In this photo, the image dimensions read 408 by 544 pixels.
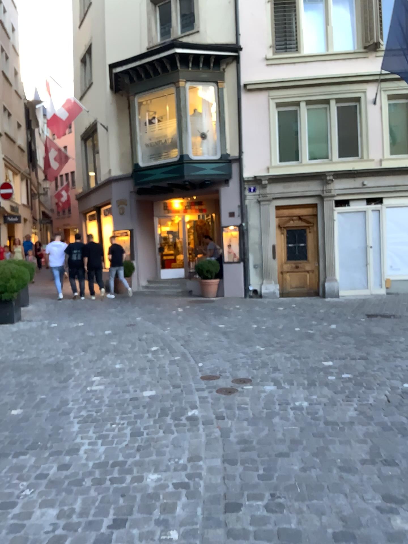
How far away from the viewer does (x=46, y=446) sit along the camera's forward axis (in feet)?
9.73

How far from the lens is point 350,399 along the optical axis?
365cm

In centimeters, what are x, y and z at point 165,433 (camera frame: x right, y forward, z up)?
(-25, 312, -114)

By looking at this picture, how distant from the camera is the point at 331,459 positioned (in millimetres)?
2645

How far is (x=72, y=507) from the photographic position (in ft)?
7.32

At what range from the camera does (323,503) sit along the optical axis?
2.19 meters

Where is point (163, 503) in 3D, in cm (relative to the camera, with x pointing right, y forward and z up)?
(-19, 226, -117)

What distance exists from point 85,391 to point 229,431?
160 cm

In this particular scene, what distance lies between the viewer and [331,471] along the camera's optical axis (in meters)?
2.49

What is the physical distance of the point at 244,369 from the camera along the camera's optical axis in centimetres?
467

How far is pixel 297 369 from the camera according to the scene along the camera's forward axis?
4590mm

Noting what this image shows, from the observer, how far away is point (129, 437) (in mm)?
3066

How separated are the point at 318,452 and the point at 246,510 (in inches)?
29.1

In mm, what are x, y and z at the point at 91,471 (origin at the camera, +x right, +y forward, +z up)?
(-634, 2598, -1168)
